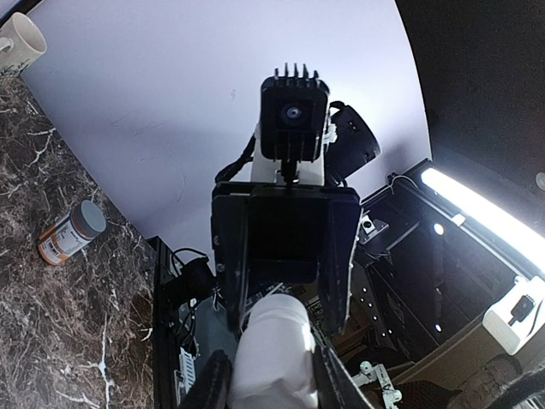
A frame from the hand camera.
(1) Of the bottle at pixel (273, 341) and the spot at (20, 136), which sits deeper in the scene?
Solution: The spot at (20, 136)
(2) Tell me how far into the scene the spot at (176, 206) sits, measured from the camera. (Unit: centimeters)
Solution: 78.4 cm
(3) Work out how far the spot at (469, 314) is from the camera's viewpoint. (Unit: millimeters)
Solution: 3465 mm
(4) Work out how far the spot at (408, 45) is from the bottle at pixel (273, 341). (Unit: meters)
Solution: 0.919 m
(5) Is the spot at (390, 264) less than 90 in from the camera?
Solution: No
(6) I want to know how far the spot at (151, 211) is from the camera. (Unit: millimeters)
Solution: 769 mm
